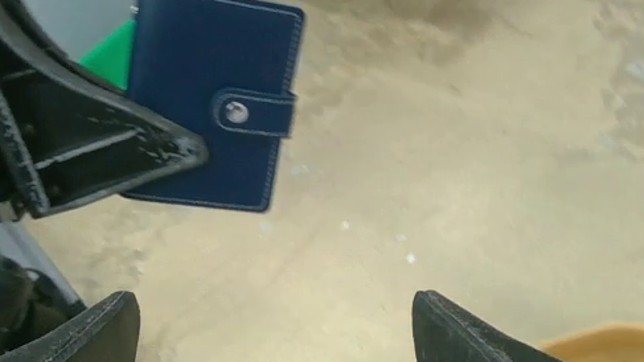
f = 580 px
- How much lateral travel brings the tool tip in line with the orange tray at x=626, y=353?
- 21.5 cm to the right
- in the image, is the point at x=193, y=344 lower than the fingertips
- yes
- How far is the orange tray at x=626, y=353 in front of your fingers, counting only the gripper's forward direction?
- ~8.4 cm
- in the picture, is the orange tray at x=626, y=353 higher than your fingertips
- no
